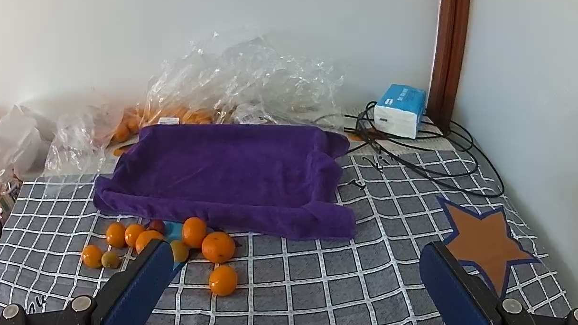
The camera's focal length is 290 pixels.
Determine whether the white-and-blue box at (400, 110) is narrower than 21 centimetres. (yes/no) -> yes
